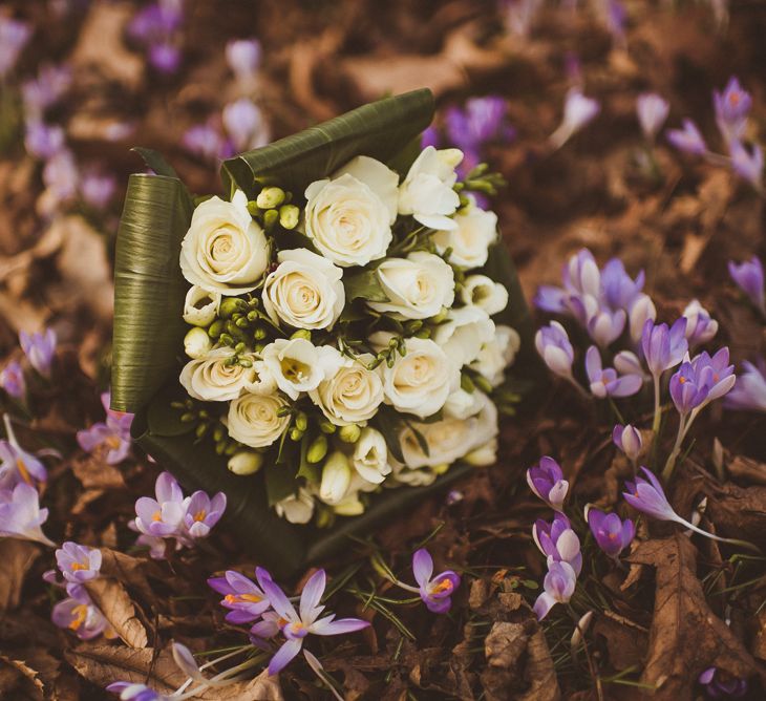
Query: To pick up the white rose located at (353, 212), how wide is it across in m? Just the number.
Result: 0.062
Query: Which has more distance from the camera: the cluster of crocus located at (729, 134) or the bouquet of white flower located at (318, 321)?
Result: cluster of crocus
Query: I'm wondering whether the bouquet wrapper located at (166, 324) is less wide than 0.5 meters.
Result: Yes
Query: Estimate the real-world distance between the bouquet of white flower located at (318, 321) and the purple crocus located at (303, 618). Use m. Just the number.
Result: 0.172
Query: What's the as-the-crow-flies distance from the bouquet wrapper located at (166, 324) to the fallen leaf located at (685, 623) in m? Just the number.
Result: 0.334
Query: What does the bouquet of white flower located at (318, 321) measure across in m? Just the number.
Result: 0.240
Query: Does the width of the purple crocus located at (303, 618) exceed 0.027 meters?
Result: Yes
